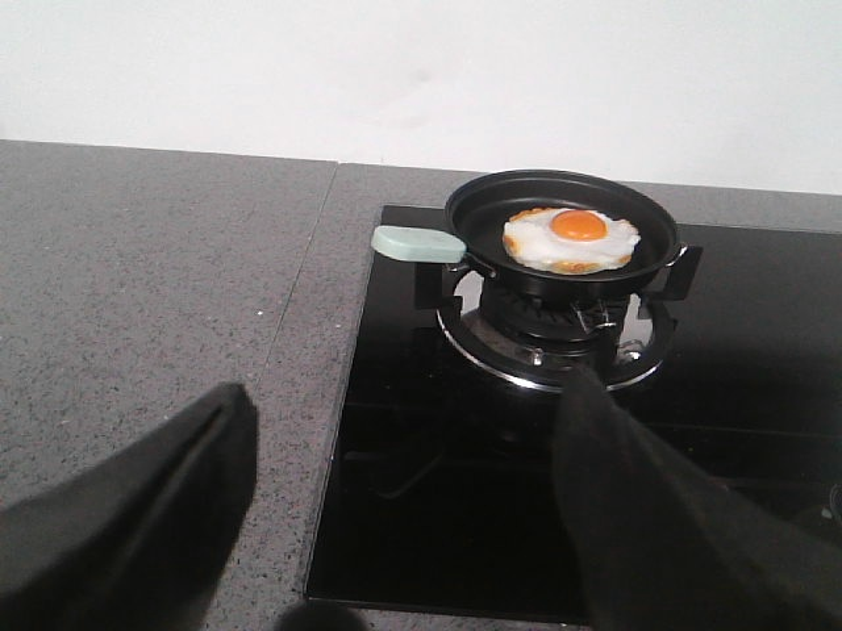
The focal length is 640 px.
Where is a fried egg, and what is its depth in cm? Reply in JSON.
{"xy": [547, 239], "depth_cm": 46.0}
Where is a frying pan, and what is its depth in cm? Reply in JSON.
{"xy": [478, 209], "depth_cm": 50.5}
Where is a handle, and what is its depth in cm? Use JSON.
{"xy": [396, 242], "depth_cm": 36.6}
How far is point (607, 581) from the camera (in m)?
0.10
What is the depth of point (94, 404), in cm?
41.9
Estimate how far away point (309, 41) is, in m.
0.66
